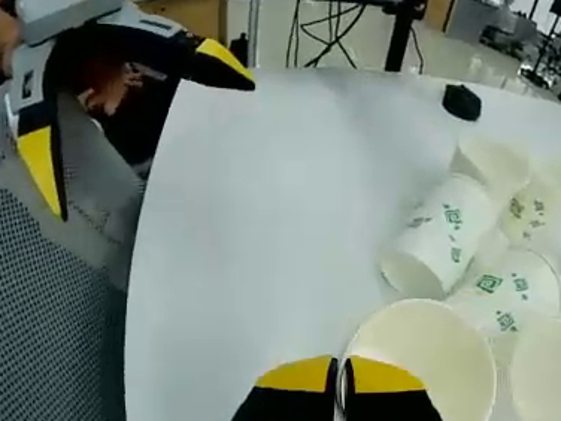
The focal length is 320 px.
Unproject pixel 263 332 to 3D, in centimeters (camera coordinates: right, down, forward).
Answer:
(-1.4, 8.2, 20.3)

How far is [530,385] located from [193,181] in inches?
12.00

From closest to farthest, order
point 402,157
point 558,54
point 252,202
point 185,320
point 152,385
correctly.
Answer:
1. point 152,385
2. point 185,320
3. point 252,202
4. point 402,157
5. point 558,54

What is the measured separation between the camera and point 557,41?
2602 mm

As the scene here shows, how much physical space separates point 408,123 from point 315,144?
0.148 metres

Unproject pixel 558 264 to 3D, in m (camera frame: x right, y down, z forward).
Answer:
(0.288, 0.061, 0.232)

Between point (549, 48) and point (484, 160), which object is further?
point (549, 48)

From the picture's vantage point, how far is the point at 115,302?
0.226m

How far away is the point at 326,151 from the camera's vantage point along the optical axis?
1.103 feet

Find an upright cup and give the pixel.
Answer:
[422,359]

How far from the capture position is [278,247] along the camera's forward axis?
250 millimetres

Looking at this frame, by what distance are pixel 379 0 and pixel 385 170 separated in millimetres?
264

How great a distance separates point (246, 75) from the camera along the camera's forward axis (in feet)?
0.643

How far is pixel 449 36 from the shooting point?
144.72 inches

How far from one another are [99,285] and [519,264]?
0.312 m

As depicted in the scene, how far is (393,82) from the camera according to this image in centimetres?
48.1

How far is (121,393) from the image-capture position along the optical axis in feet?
0.607

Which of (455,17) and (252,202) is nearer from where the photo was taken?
(252,202)
